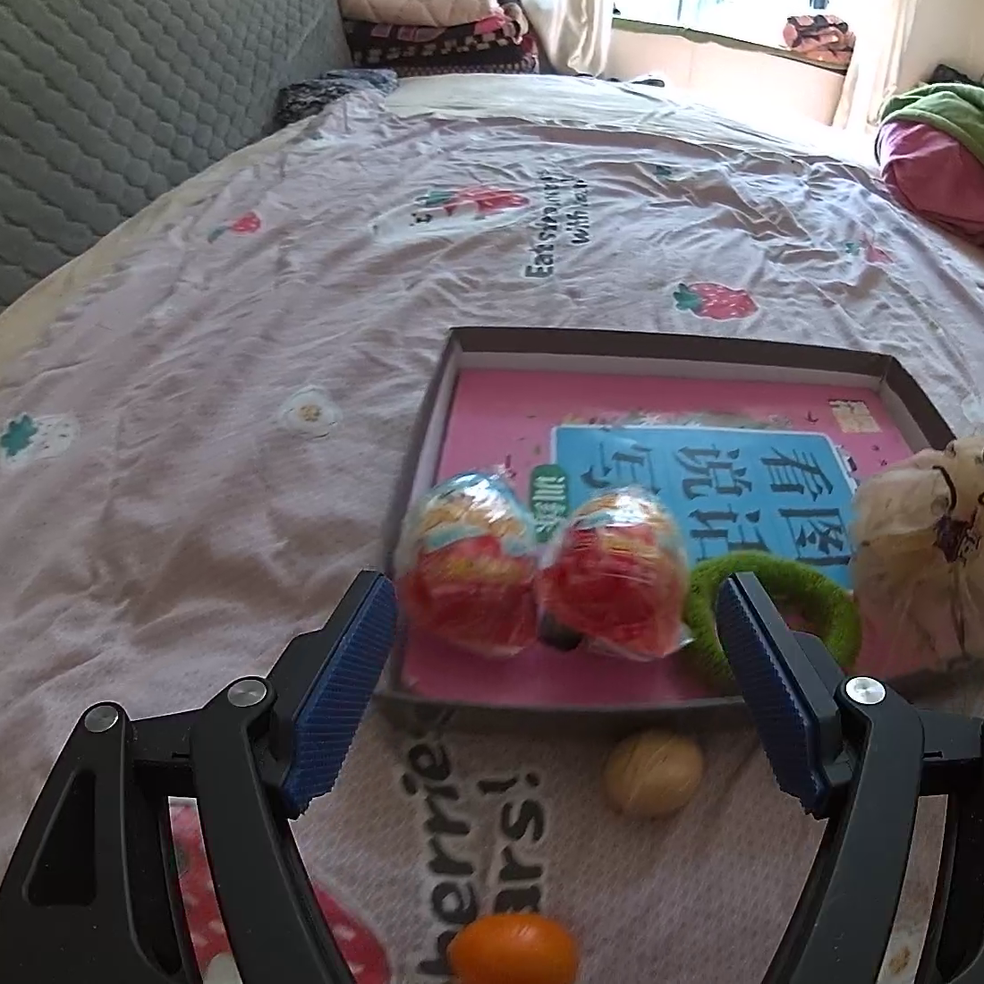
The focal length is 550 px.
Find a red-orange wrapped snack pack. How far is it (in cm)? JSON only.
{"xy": [545, 578], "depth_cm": 19.1}
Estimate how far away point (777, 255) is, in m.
0.512
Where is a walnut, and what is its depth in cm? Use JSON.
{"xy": [654, 775], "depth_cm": 15.3}
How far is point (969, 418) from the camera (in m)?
0.340
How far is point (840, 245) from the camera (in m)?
0.544
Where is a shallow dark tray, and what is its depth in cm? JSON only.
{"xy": [473, 345], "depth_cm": 33.2}
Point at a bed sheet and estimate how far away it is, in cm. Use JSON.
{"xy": [214, 403], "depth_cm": 28.4}
